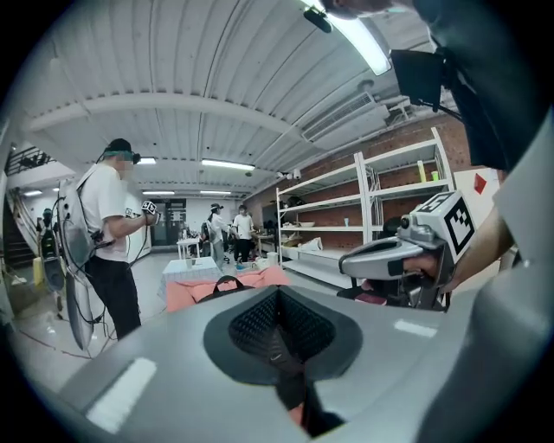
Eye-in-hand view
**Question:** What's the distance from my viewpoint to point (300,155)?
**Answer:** 3.236 m.

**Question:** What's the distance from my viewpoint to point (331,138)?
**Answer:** 2.009 m.

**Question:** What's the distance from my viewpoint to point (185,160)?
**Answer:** 2.895 m.

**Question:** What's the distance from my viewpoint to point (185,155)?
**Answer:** 2.680 m.

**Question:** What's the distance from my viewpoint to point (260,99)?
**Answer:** 1.496 m.

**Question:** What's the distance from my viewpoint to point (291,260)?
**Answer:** 3.704 m.

